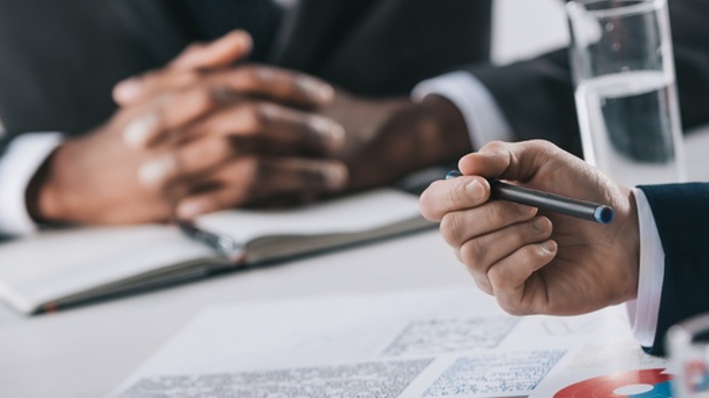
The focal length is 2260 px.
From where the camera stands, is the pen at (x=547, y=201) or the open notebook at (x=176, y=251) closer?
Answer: I'd say the pen.
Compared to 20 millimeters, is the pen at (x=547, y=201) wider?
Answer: no
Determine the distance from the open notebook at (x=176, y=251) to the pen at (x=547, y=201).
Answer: Best guess: 42.4 centimeters.
